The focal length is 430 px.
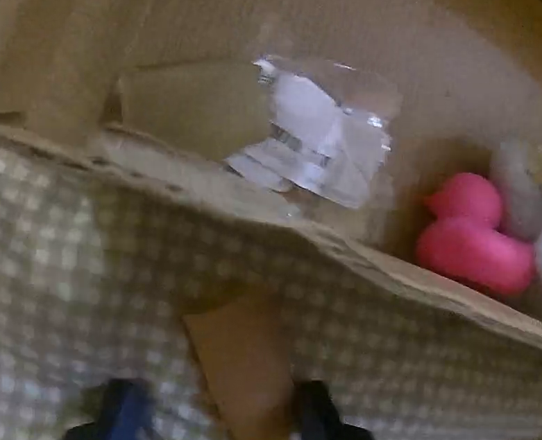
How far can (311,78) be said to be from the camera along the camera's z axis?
140mm

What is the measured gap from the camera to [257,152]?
5.30 inches

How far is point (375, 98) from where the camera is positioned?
0.150 meters

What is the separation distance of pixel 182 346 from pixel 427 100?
0.132 m

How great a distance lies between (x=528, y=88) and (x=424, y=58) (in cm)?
7.2

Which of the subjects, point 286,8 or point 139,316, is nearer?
point 139,316

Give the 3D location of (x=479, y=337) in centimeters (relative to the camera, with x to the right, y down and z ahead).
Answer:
(7.9, 4.1, 14.3)

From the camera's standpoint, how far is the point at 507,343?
0.488 ft

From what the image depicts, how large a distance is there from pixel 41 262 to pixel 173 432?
56 mm

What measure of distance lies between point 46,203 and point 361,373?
103mm

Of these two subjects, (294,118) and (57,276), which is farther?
(294,118)

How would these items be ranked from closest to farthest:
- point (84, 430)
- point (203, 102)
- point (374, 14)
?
point (84, 430)
point (203, 102)
point (374, 14)

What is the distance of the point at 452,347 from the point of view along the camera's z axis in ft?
0.450

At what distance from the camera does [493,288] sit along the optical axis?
136 mm

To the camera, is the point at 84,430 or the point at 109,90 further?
the point at 109,90

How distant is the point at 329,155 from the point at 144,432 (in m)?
0.103

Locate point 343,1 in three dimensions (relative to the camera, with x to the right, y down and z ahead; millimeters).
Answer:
(30, -86, 150)

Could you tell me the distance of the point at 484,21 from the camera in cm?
17.3

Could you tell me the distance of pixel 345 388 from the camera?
4.76 inches

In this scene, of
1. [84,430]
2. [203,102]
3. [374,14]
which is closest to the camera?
[84,430]

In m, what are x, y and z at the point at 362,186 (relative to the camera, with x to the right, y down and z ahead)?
(0.032, -0.012, 0.145)

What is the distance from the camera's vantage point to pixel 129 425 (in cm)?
8.9

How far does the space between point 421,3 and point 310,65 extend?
0.069 metres
